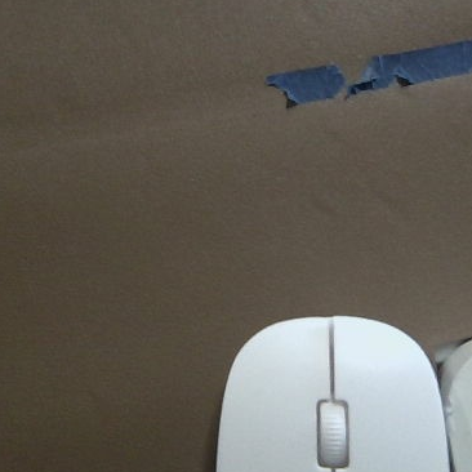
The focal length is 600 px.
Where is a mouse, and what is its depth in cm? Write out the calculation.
Location: (332, 424)
Opposite edges: (221, 418), (442, 418)
Size in the image = 442 - 221 = 221 px
True size ~ 5.5 cm
Depth = focal length * true size / size in the image = 600 * 5.5 / 221 = 14.9 cm
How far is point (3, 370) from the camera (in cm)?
16.7
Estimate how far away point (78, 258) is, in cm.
17.0
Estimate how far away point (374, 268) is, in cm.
17.2
